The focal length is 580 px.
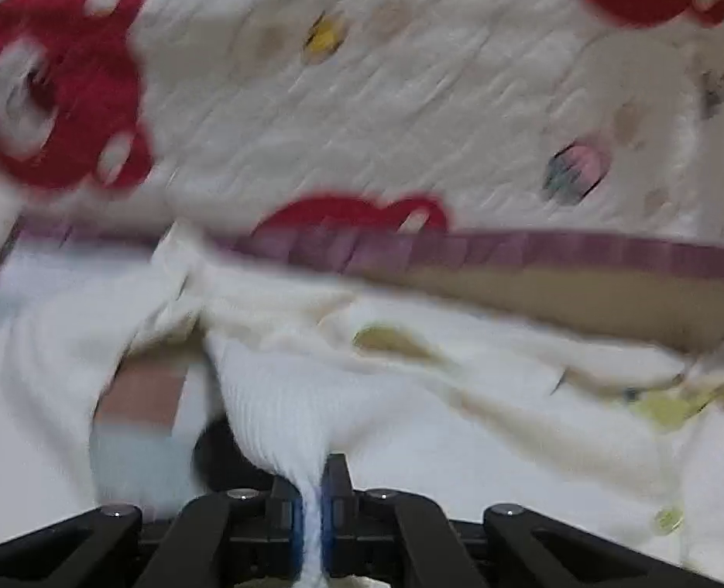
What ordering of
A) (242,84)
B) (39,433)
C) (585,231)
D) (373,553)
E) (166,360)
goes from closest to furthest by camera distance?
(373,553), (39,433), (166,360), (242,84), (585,231)

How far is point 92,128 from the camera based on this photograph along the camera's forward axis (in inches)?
19.92

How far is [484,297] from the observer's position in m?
0.63

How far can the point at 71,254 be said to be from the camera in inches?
20.86

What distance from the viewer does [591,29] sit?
498 mm

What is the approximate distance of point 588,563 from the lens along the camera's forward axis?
0.08 meters

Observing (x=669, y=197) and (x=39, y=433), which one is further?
(x=669, y=197)

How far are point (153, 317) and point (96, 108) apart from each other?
216 millimetres

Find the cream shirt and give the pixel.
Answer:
(456, 397)

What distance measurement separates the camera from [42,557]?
0.07 metres

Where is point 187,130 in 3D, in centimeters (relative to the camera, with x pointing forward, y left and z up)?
(52.0, 16.2, 15.7)

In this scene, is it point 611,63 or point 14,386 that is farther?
point 611,63

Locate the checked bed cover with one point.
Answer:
(138,397)

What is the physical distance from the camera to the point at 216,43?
0.48 m

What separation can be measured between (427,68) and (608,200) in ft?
0.77

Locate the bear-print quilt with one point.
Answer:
(379, 49)

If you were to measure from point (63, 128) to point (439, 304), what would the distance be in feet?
1.40

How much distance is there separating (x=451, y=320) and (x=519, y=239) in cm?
11.4

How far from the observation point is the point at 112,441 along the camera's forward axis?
34.9 centimetres

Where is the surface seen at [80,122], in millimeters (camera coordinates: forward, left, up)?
(501, 268, 172)
